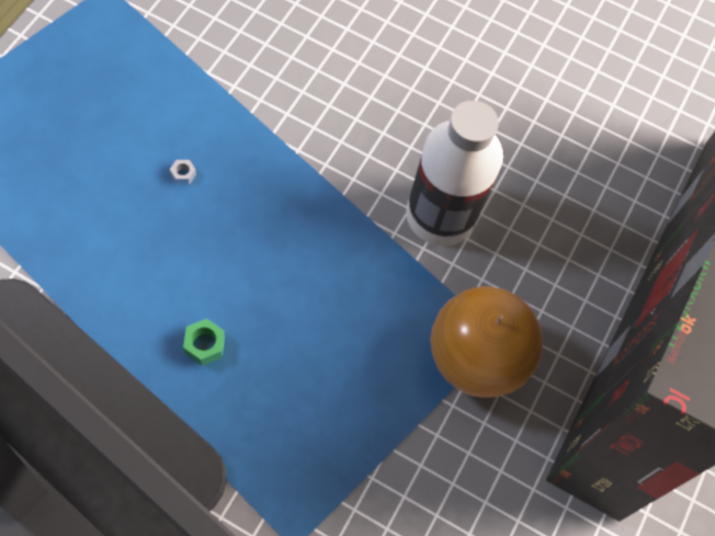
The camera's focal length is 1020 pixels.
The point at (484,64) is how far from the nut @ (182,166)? 0.256 m.
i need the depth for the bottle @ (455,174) 0.661 m.
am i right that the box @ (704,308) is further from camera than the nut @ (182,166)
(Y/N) N.
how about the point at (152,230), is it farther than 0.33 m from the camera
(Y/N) Y.
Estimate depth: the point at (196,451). 0.653 m.
